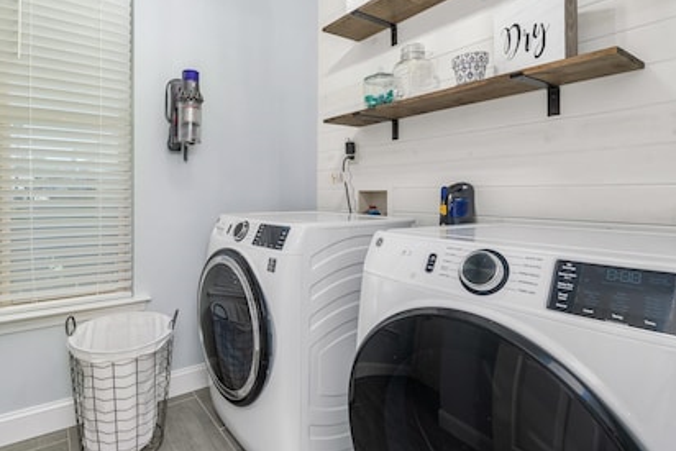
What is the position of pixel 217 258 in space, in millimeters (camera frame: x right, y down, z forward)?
(-503, 131, 1485)

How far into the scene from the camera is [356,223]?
4.44ft

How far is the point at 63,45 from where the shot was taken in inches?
55.5

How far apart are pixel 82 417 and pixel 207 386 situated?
658 millimetres

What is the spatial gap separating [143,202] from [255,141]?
0.70 m

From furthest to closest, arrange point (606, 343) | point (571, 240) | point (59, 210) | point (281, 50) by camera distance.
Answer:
point (281, 50) → point (59, 210) → point (571, 240) → point (606, 343)

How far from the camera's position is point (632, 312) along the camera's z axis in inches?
24.9

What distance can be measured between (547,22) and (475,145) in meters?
0.48

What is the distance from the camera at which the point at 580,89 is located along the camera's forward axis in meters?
1.35

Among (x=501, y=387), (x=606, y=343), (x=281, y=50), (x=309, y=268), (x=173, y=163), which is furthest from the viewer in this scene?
(x=281, y=50)

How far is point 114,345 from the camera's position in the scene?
1555 millimetres

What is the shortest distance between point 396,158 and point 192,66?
1130mm

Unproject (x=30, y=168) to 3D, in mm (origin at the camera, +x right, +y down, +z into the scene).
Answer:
(-1283, -237, 1360)

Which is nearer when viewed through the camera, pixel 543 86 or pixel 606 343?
pixel 606 343

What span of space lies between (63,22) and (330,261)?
1.54 metres

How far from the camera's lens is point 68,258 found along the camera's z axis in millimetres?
1485

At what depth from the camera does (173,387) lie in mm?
1803

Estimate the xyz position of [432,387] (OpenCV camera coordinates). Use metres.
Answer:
(0.18, 0.33, 0.84)

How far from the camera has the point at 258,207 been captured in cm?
209

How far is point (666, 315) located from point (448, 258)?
0.32m

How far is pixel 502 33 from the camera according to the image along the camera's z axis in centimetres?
138

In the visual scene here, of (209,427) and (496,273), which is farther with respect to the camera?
(209,427)

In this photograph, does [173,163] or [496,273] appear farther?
[173,163]
